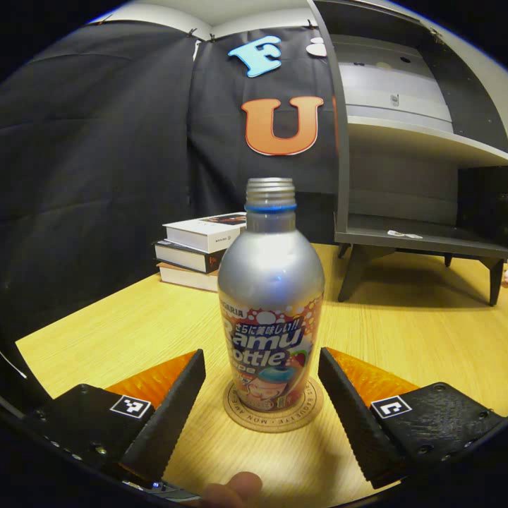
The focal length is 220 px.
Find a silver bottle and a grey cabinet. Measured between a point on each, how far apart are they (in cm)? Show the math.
Silver bottle: pixel (270, 282), depth ≈ 11.0 cm
Grey cabinet: pixel (418, 236), depth ≈ 31.5 cm
Difference in the image plane ≈ 25.4 cm
Depth difference = 31.5 - 11.0 = 20.5 cm
Distance = sqrt(difference in the image plane^2 + depth difference^2) = sqrt(25.4^2 + 20.5^2) = 32.6 cm
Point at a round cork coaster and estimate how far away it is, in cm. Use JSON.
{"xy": [274, 418], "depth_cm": 15.0}
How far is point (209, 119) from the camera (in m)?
0.728
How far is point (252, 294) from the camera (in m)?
0.111
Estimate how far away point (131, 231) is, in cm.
67.4
